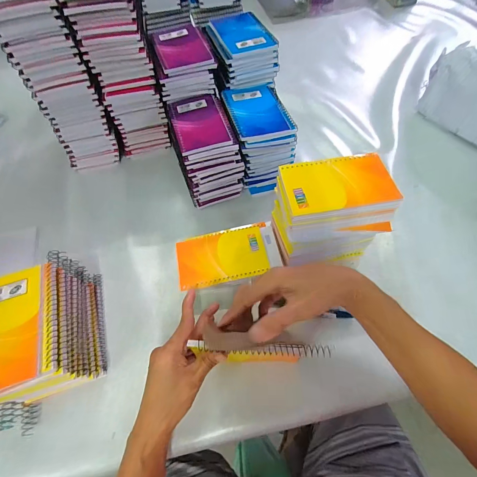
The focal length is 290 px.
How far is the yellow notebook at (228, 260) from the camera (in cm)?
43.3
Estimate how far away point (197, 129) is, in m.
0.472
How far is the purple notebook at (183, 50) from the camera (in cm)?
49.0
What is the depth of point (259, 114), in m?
0.478
